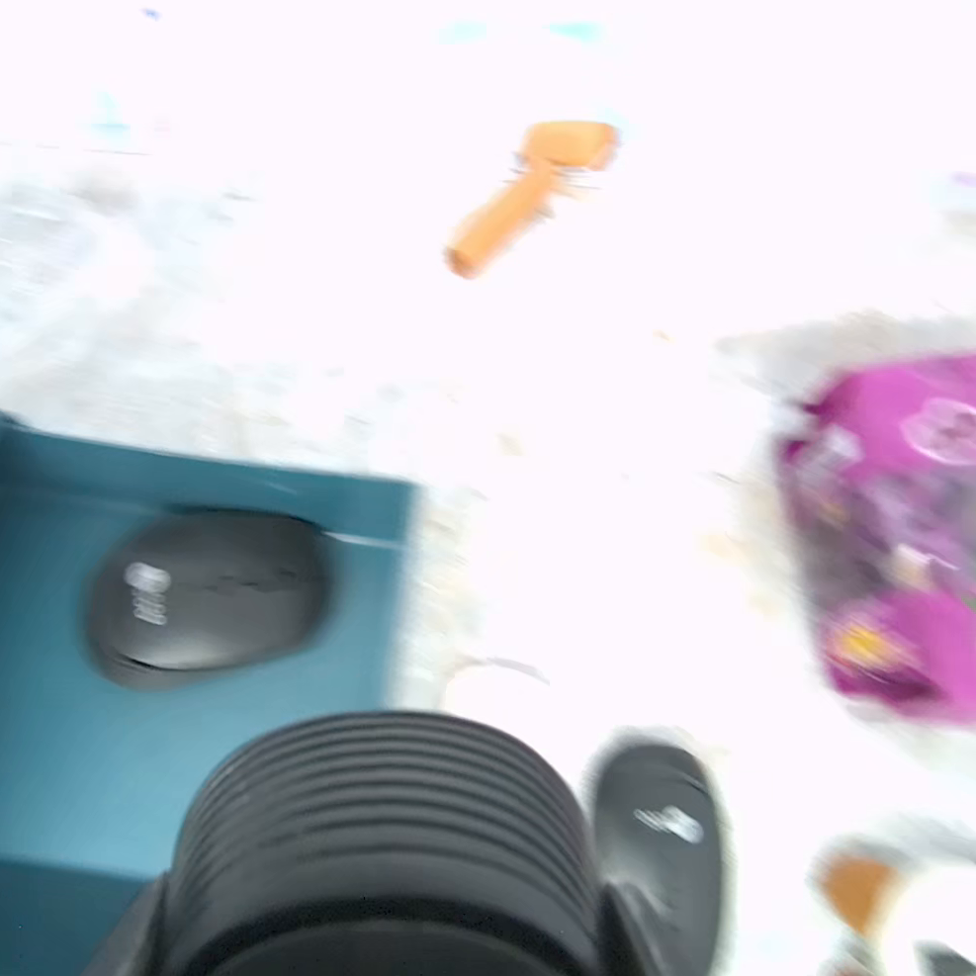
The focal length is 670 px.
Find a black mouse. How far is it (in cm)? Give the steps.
Position in the image: (208, 594)
Endpoints: (87, 622), (325, 559)
Apparent size = sqrt((325 - 87)^2 + (622 - 559)^2) = 246 px
Physical size: about 9.5 cm
Depth = focal length * physical size / apparent size = 670 * 9.5 / 246 = 25.9 cm
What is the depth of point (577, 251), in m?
0.428
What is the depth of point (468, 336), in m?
0.410
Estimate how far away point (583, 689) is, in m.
0.339
